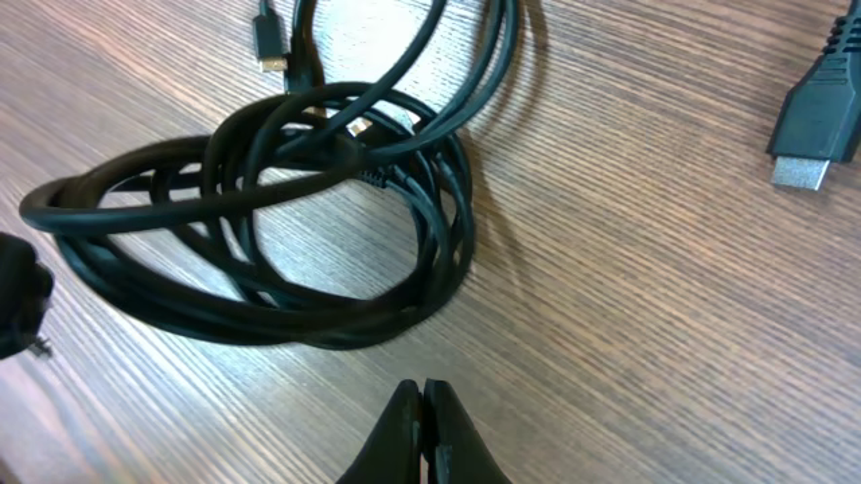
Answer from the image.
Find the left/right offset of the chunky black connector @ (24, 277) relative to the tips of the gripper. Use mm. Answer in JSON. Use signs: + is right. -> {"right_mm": -62}
